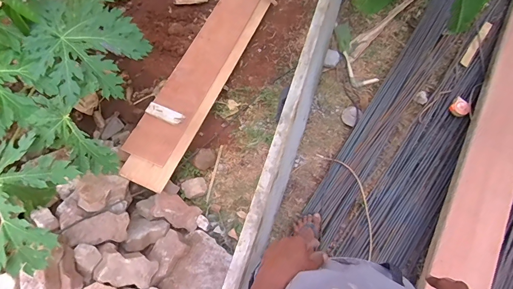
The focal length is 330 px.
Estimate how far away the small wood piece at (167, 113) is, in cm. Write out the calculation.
Endpoints: (147, 106), (182, 121)
True size: about 17.0 cm
Apparent size = sqrt((182 - 147)^2 + (121 - 106)^2) = 38 px
Distance from the camera = focal length * true size / apparent size = 330 * 17.0 / 38 = 147.6 cm
